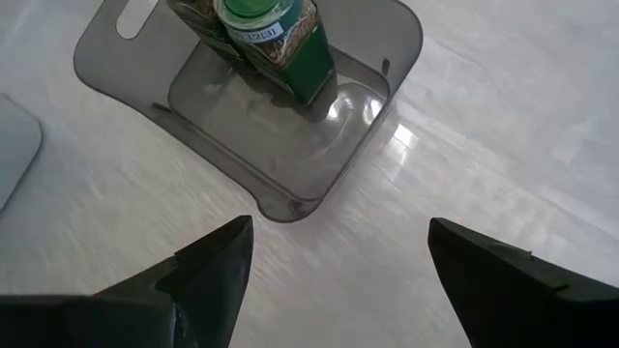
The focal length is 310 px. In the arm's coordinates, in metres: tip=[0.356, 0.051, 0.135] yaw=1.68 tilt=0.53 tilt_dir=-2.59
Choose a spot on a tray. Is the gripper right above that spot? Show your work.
Tray: at (289, 165)
Spot straight below the gripper: (367, 219)
Gap right in the image ≈ -0.062 m
Gap up in the image ≈ 0.043 m
Image right, in the arm's axes = (cos(yaw), sin(yaw)) = (cos(1.68), sin(1.68)) = (-0.109, 0.994)
Image up, in the arm's axes = (-sin(yaw), cos(yaw)) = (-0.994, -0.109)
Move = gap right × image right + gap up × image up = -0.062 × (-0.109, 0.994) + 0.043 × (-0.994, -0.109) = (-0.036, -0.066) m
New position = tip + move = (0.356, 0.051) + (-0.036, -0.066) = (0.320, -0.015) m
Distance to move = √((-0.036)² + (-0.066)²) = 0.075 m
Lined up (within 0.02 m)? 0.075 ≥ 0.02, so no
